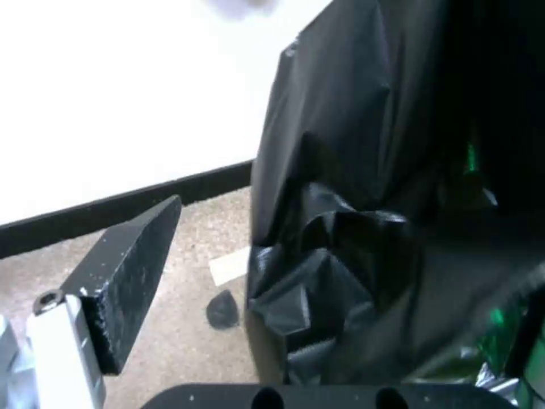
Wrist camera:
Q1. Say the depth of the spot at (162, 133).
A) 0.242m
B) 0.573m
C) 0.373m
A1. B) 0.573m

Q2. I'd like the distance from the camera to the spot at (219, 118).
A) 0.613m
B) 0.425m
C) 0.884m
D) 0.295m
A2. A) 0.613m

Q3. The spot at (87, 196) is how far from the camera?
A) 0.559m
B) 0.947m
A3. A) 0.559m

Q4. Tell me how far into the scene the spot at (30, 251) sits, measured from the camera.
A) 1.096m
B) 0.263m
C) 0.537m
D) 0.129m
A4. C) 0.537m

